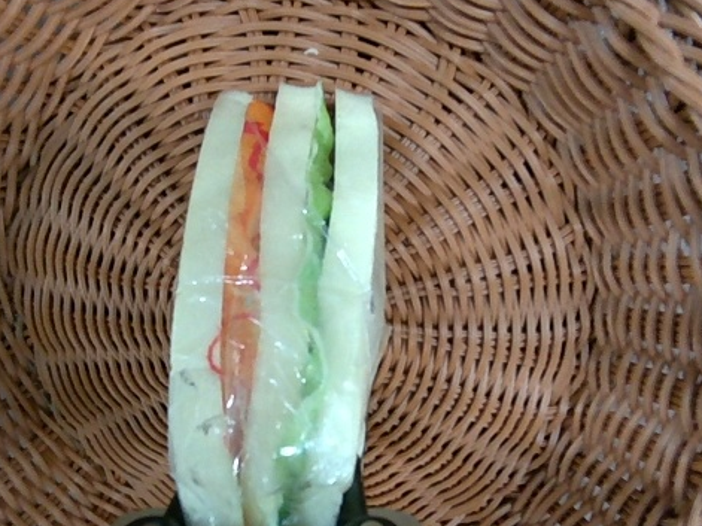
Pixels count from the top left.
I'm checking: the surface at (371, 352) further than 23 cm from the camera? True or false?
false
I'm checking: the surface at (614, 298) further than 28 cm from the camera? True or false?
false
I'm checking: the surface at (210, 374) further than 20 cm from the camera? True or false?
false
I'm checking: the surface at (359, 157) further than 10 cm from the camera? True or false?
true
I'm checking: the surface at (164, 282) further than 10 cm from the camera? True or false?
true
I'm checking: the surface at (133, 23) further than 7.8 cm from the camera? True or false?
true
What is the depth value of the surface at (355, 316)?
12.9 cm
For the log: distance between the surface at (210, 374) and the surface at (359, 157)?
6.4 cm
